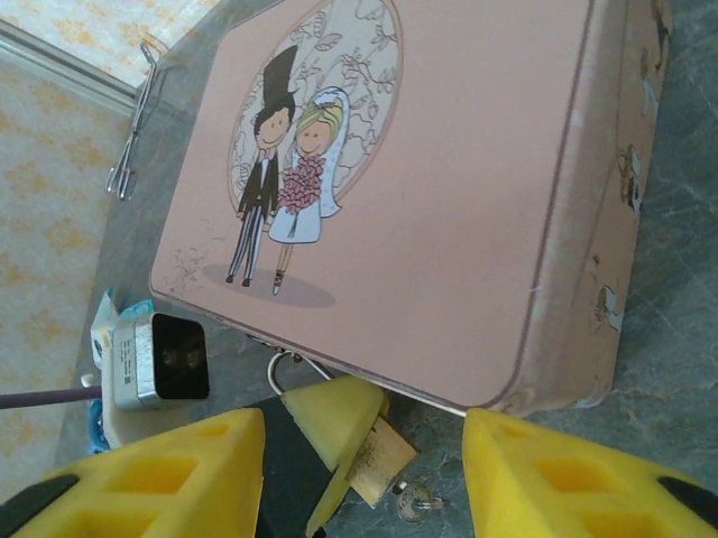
Q1. I'd like the distance from the camera to the key near (415, 502). Use inches.
A1. 8.3 in

Q2. I'd like the distance from the camera to pixel (545, 458). Use inches.
A2. 2.8 in

Q3. I'd like the distance from the camera to pixel (60, 124). Use inches.
A3. 26.8 in

Q4. I'd like the distance from the camera to pixel (302, 75). Use inches.
A4. 8.2 in

Q5. I'd like the distance from the camera to pixel (578, 148). Use inches.
A5. 4.6 in

Q6. I'd like the distance from the camera to pixel (166, 79). Use inches.
A6. 23.9 in

Q7. the depth at pixel (665, 249) in inches?
A7. 6.5 in

